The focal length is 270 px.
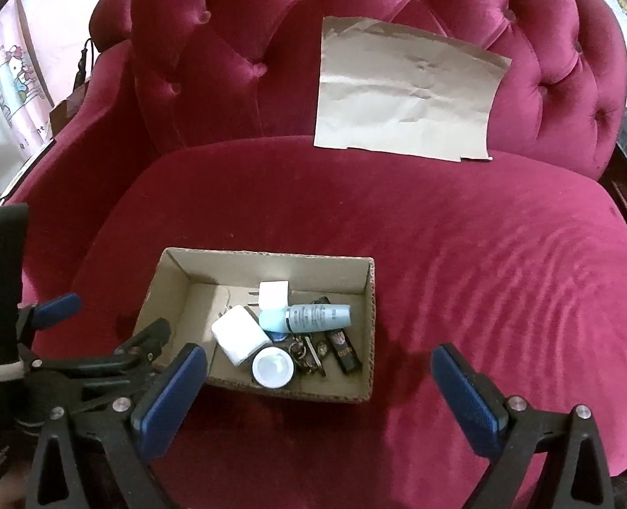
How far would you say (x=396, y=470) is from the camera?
184 mm

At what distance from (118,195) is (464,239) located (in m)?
0.608

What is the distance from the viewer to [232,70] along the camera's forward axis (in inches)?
15.92

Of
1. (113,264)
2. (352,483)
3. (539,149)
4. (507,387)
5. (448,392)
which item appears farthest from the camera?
(539,149)

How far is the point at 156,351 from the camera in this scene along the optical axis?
13.7cm

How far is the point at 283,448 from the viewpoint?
20.6cm

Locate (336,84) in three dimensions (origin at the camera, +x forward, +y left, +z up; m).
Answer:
(0.388, -0.036, 0.280)

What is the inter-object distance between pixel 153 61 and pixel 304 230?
487 millimetres

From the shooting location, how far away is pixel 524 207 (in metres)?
0.325

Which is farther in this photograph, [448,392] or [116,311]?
[116,311]

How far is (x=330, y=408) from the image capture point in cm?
22.5

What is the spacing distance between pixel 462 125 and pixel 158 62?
1.946ft

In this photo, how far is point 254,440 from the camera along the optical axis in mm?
212

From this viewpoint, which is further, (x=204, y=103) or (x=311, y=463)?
(x=204, y=103)

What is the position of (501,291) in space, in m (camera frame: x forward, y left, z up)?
(0.265, -0.220, -0.041)

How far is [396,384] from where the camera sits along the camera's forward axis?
0.757 ft

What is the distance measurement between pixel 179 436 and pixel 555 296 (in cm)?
47.3

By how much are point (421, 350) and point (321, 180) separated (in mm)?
266

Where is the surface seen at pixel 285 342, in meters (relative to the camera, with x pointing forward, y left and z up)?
(0.257, 0.027, -0.085)

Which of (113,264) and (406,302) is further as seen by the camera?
(113,264)

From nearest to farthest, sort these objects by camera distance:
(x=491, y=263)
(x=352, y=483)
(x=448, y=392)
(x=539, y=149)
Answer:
(x=448, y=392) → (x=352, y=483) → (x=491, y=263) → (x=539, y=149)

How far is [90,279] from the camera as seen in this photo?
339 millimetres

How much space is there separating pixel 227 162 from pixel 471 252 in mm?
408
